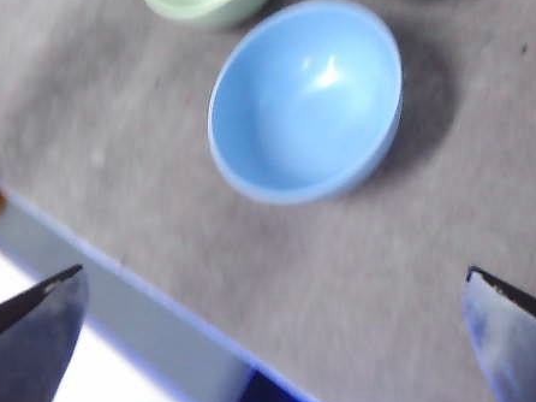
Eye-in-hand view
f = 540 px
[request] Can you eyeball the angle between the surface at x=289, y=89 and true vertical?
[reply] About 53 degrees
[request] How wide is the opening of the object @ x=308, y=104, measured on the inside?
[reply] About 132 millimetres
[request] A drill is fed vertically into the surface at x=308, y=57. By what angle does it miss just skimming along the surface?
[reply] About 34 degrees
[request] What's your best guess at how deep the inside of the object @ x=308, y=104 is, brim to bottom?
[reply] About 52 millimetres
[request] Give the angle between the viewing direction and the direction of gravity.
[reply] About 32 degrees
